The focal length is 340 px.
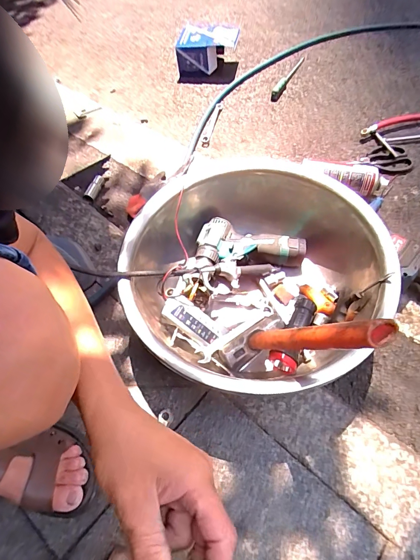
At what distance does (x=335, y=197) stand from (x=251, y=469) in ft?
1.483

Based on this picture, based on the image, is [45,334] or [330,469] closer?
[45,334]

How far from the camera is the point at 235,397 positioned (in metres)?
0.544

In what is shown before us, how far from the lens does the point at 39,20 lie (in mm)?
1436

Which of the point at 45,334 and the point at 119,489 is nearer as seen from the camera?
the point at 45,334

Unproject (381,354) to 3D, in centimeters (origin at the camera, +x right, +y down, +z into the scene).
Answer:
(28.7, 12.5, 56.2)

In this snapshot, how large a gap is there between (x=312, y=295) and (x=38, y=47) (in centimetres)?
143.1

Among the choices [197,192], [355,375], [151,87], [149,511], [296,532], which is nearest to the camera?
[149,511]

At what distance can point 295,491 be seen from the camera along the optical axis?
0.468 m

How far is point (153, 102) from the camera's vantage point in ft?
3.354

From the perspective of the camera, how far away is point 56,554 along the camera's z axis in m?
0.441

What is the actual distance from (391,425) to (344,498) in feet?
0.422

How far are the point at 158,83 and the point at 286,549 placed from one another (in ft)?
3.928

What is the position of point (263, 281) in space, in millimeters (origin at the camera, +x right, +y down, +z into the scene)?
(101, 2, 632)

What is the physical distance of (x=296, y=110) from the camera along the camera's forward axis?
0.970m

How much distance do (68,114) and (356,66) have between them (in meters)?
0.910

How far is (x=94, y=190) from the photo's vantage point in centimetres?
80.9

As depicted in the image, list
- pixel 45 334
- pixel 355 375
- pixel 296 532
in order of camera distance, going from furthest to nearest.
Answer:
1. pixel 355 375
2. pixel 296 532
3. pixel 45 334

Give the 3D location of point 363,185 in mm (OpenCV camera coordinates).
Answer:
(330, -204, 723)

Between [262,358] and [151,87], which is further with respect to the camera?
[151,87]

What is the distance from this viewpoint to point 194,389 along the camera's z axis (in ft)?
1.853

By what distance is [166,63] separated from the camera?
1.157m

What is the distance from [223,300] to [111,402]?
1.271 feet
